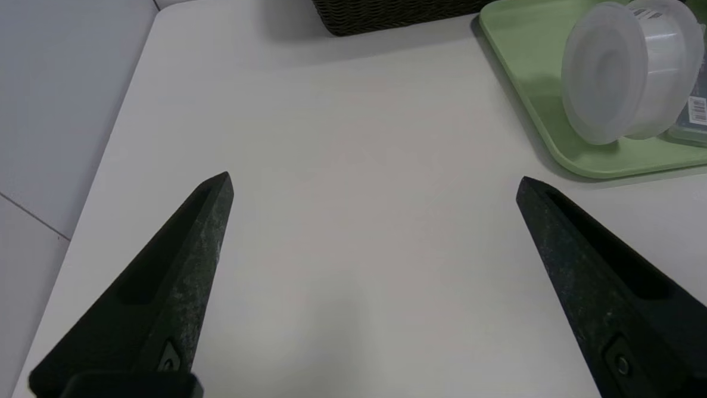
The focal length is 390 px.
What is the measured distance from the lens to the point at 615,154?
319 millimetres

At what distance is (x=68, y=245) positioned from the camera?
0.338 meters

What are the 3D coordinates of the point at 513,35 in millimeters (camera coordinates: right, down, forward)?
(178, -182, 426)

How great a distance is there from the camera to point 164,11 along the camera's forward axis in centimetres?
56.7

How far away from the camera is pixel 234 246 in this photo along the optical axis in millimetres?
314

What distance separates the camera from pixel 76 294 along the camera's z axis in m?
0.305

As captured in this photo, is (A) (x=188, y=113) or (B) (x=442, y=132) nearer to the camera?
(B) (x=442, y=132)

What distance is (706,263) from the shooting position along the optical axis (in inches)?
10.29

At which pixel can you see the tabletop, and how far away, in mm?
[348,268], 291 mm

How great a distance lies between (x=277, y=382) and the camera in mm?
250

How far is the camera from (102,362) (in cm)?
6.1

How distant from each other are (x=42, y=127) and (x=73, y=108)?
0.049 metres

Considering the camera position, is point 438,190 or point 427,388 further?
point 438,190

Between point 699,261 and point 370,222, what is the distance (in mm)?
229

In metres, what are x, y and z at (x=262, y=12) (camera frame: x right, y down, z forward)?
(-0.126, -0.258, 0.528)

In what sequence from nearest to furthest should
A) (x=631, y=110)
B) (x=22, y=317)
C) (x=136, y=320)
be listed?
(x=136, y=320)
(x=631, y=110)
(x=22, y=317)

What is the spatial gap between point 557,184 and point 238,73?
1.178 ft

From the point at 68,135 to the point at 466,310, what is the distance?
0.387 metres
